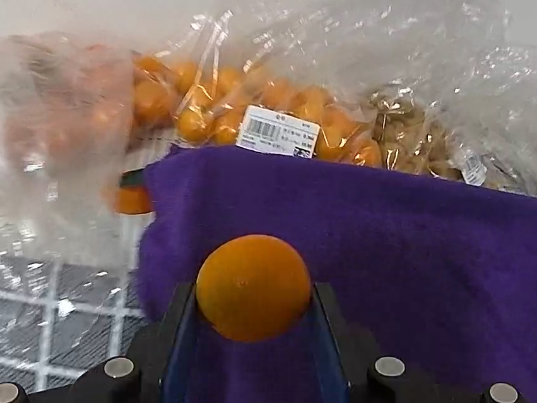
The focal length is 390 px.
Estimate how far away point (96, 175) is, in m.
0.234
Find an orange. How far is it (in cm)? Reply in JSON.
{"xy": [253, 285], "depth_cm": 10.0}
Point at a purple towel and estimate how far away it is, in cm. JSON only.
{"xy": [460, 279], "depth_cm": 25.6}
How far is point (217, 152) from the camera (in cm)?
24.9
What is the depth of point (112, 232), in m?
0.238
